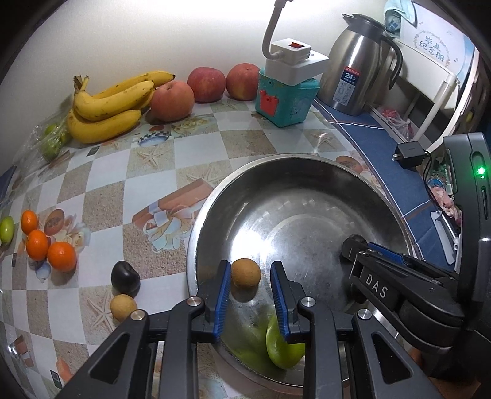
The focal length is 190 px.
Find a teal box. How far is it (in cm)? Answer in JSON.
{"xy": [285, 104], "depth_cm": 23.7}
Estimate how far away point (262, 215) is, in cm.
19.1
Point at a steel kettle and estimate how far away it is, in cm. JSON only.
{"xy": [338, 93], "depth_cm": 32.6}
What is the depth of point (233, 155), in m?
0.228
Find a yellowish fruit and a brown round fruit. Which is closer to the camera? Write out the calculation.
Yellowish fruit: at (123, 305), depth ≈ 11.4 cm
Brown round fruit: at (246, 272), depth ≈ 13.7 cm
Comparison: 11.4 < 13.7
Closer: yellowish fruit
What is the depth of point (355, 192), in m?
0.201
